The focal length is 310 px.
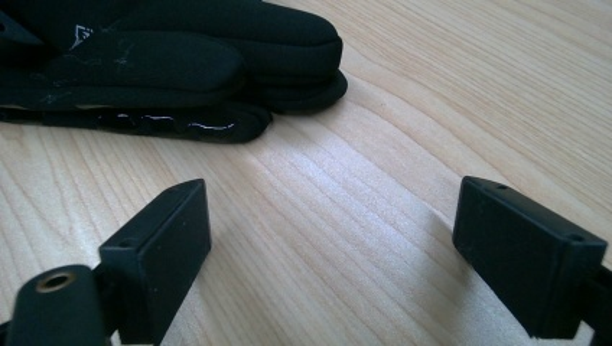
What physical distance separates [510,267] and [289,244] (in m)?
0.060

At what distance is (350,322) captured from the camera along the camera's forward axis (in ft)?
0.298

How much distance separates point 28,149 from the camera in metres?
0.118

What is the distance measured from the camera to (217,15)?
4.22 inches

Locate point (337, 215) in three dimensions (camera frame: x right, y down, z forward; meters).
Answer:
(0.011, 0.014, 0.106)

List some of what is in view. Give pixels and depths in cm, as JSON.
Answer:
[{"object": "glove", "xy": [179, 49], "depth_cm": 10.3}]

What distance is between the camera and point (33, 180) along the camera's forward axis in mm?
111

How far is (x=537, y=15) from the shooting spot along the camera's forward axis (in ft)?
0.519

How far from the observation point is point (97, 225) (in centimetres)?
10.4

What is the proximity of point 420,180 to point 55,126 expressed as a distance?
5.57 inches

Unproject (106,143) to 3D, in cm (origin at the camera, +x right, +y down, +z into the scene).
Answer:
(-7.6, -1.1, 11.9)

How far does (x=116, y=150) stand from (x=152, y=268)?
0.250 feet

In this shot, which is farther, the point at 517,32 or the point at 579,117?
the point at 517,32

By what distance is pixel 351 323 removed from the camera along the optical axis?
9.0 centimetres

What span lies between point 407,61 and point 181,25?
0.313 ft

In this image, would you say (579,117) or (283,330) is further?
(579,117)

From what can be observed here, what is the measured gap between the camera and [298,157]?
0.117 metres

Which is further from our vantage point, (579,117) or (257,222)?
(579,117)
